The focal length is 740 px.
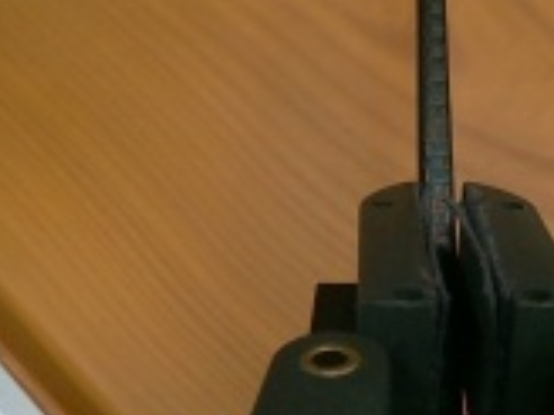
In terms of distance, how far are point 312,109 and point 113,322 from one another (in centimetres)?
6.5

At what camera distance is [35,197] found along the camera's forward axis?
0.168m

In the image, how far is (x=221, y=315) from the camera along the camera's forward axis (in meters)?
0.154

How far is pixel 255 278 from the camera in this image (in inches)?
6.18

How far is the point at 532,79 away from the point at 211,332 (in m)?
0.098

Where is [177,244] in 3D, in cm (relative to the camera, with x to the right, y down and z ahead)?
(-2.1, 0.8, 16.1)

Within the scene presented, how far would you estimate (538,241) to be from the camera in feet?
0.278

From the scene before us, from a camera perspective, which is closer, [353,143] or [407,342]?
[407,342]

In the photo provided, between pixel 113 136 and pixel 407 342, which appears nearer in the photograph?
pixel 407 342

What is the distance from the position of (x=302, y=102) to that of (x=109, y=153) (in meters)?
0.045

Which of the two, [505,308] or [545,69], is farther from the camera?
[545,69]

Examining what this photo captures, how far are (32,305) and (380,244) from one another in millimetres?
95

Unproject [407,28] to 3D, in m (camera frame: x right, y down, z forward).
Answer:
(0.033, -0.045, 0.183)

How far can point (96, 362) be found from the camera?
0.495 feet

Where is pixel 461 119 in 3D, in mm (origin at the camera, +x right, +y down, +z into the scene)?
(44, -21, 171)

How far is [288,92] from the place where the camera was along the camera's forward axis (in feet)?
0.580

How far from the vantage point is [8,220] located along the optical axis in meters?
0.166

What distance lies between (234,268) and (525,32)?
95 millimetres

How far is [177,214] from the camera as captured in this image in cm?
16.5

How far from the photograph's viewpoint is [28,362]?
15.0 centimetres
